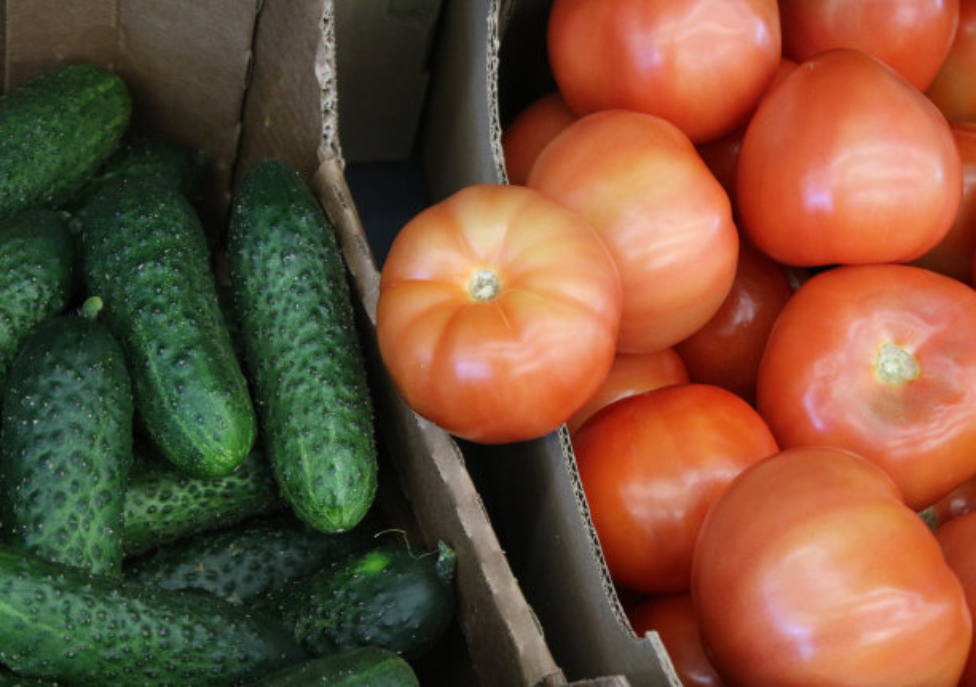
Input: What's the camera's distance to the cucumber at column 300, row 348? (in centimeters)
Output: 51.5 cm
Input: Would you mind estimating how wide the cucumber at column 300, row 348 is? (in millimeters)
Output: 38 mm
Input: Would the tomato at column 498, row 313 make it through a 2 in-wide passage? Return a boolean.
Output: false
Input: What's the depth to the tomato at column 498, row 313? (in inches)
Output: 17.7 in
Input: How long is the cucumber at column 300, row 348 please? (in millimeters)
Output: 127 mm
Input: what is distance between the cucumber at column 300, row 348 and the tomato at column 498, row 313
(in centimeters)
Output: 9.4 cm
